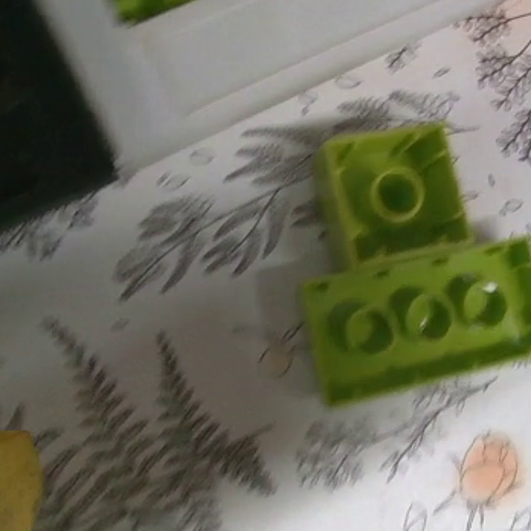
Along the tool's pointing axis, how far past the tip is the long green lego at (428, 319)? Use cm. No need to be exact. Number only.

6

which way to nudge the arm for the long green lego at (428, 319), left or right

right

